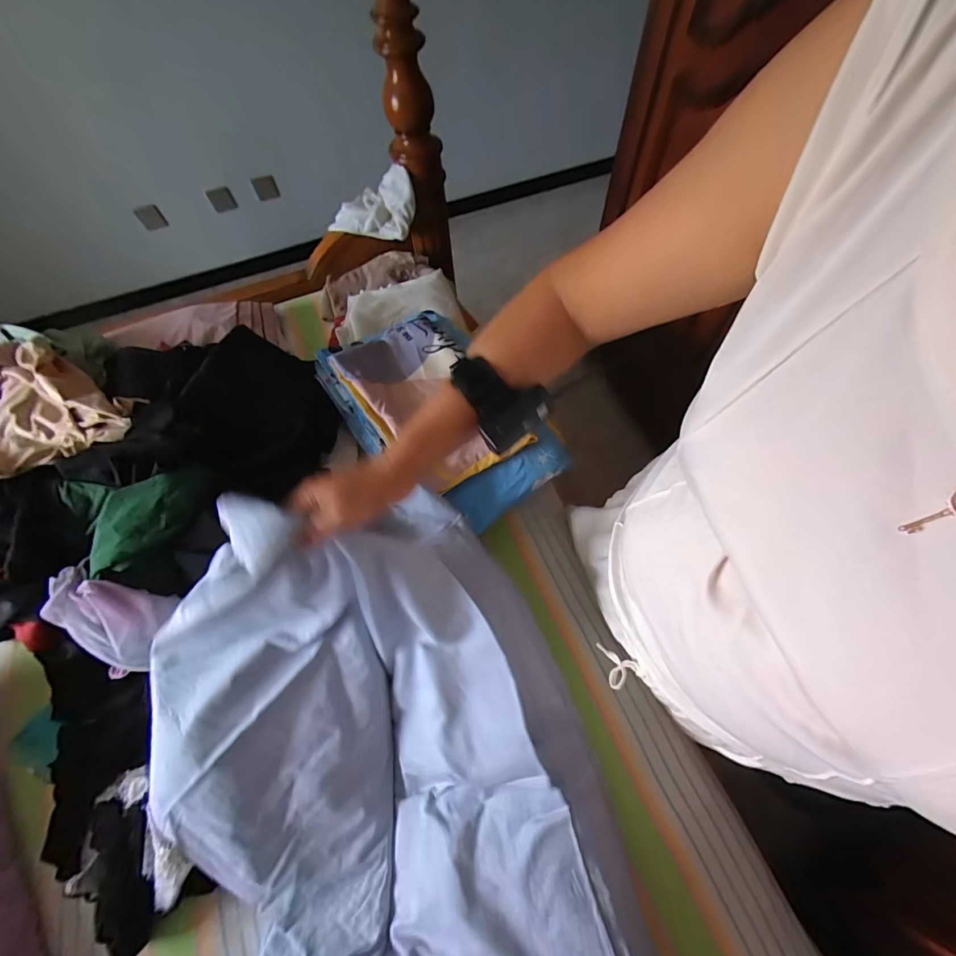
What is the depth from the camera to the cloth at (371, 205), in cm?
95.7
